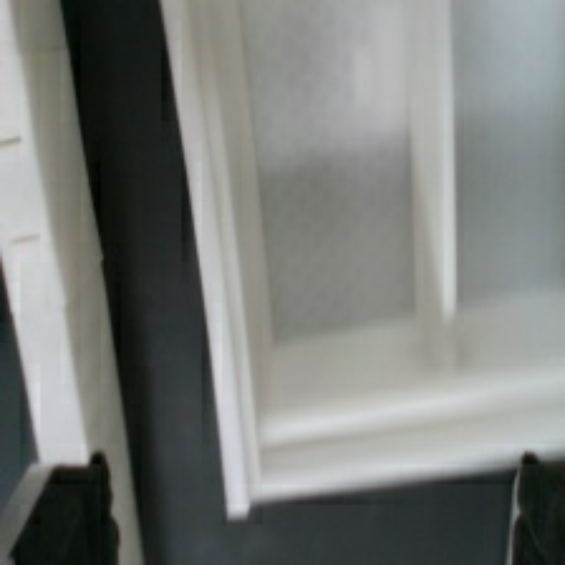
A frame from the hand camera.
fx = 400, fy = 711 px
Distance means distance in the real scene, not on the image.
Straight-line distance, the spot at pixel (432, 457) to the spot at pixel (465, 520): 4 inches.
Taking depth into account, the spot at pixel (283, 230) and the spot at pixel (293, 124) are 1 inch apart.
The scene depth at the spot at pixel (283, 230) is 7 inches.
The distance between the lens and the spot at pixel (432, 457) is 5 inches.
